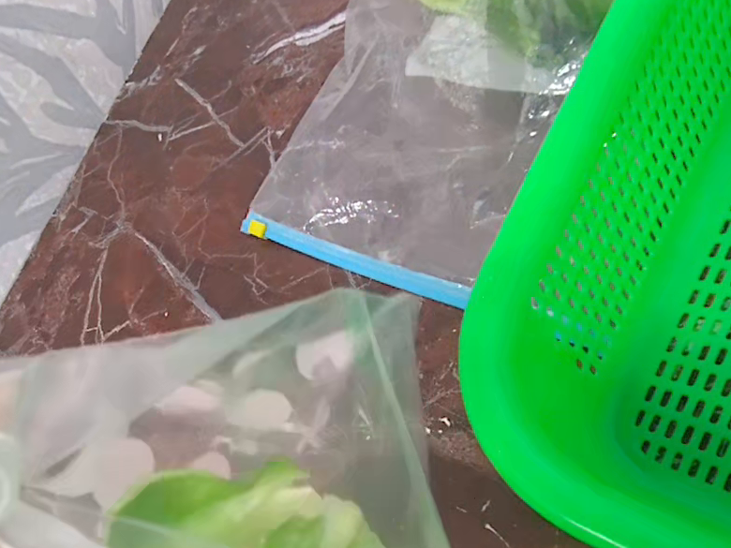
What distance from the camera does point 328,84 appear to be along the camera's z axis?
0.485 meters

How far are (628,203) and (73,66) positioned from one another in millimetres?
604

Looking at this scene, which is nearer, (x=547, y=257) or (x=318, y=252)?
(x=547, y=257)

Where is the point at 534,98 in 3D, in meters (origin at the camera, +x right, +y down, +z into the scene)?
(0.098, -0.094, 0.400)

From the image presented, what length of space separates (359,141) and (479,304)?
237 mm

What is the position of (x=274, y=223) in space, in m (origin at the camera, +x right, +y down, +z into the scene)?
(-0.066, -0.031, 0.445)

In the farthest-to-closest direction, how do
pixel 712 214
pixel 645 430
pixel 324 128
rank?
1. pixel 324 128
2. pixel 712 214
3. pixel 645 430

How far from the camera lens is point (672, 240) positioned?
308 mm

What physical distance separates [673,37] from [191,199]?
34.8 cm

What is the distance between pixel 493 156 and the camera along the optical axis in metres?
0.391

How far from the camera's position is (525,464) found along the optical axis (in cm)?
20.1

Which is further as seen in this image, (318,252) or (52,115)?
(52,115)

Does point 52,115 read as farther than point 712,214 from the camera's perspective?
Yes

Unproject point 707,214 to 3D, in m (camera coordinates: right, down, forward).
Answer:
(0.159, -0.023, 0.315)

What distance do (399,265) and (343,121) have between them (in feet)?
0.432

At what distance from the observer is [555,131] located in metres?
0.258

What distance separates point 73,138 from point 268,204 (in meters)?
0.349

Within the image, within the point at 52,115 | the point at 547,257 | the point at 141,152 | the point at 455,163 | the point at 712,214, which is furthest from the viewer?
the point at 52,115

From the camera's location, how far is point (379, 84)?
1.534 ft

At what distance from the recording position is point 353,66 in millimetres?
486

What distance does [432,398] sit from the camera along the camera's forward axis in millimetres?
333

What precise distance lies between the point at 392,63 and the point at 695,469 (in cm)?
32.0

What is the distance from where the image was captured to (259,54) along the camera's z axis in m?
0.556
